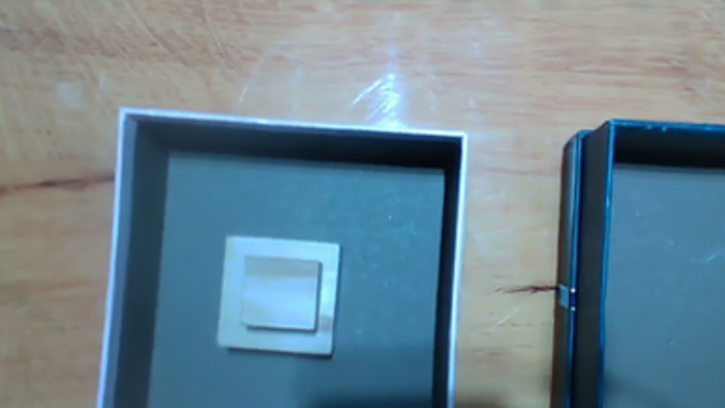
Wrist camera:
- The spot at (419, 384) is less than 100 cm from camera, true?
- Yes.
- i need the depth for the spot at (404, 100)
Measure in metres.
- 0.43 m.
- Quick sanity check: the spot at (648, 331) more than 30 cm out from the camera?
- Yes.
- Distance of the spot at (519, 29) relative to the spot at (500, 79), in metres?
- 0.03 m.
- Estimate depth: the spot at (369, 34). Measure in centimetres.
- 44 cm.
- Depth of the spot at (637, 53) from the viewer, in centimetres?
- 44 cm.
